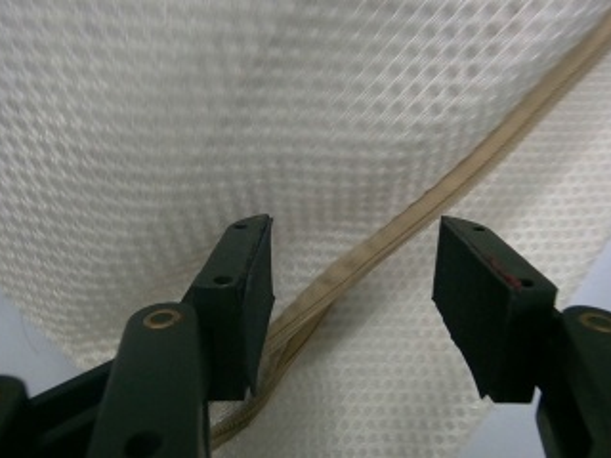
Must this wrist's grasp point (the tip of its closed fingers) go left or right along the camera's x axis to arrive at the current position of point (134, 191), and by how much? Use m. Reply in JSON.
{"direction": "left", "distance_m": 0.061}

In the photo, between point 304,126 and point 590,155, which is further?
point 590,155

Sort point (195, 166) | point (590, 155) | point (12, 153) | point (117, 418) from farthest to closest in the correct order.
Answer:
1. point (590, 155)
2. point (195, 166)
3. point (12, 153)
4. point (117, 418)

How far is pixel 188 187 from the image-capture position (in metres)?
0.114

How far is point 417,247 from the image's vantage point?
12.1 centimetres

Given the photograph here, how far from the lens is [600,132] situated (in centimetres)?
14.5

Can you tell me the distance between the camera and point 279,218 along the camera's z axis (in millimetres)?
110

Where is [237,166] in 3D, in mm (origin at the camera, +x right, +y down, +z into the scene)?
(-17, -16, 108)

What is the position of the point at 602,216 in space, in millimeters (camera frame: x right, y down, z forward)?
(103, -4, 140)

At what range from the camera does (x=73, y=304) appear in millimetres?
110

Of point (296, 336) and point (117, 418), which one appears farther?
point (296, 336)

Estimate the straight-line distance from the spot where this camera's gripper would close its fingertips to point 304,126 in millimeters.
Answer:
39

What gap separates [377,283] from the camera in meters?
0.117

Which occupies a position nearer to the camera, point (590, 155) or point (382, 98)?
point (382, 98)

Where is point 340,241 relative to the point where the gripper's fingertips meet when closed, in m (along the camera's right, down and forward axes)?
(-0.003, -0.004, 0.000)

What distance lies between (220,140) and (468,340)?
0.271 ft

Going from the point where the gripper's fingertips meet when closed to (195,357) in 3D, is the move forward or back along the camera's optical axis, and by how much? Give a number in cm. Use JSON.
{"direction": "back", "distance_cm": 5.3}

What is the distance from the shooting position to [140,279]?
11.3 centimetres

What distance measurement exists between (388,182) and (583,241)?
79 mm

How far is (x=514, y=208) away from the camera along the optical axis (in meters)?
0.133

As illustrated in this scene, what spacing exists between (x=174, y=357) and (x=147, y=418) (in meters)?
0.011

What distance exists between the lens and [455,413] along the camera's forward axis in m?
0.104

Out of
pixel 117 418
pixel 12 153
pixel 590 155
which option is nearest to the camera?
pixel 117 418

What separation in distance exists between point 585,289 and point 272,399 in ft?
0.368

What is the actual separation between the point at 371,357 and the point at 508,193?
7.1 centimetres

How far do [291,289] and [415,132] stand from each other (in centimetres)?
5.2

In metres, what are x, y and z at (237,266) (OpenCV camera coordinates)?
(-0.012, 0.007, 0.077)
